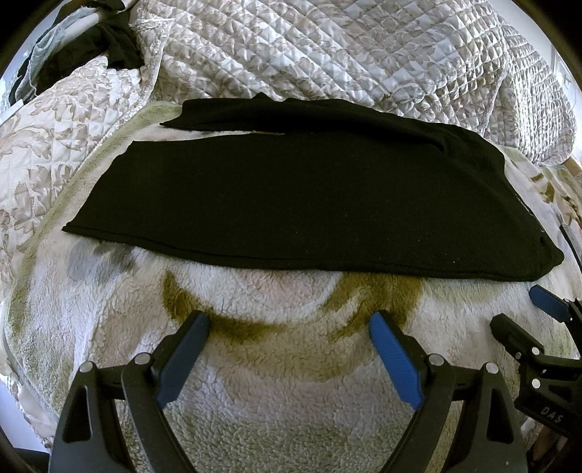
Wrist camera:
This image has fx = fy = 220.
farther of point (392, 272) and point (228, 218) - point (228, 218)
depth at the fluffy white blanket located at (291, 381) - 9.2 cm
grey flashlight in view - no
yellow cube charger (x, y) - yellow cube charger not visible
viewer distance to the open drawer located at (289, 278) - not found
